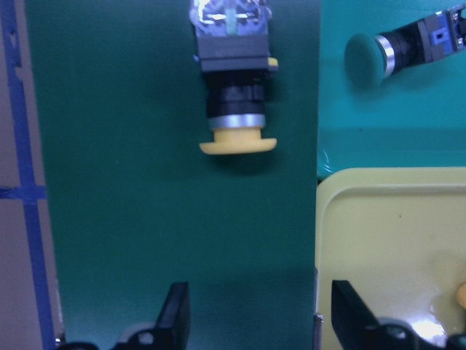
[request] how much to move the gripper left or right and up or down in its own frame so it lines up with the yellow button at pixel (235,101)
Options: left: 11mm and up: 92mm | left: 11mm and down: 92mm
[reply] left: 11mm and up: 92mm
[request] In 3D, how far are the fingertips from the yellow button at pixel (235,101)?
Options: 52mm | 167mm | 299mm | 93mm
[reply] 93mm
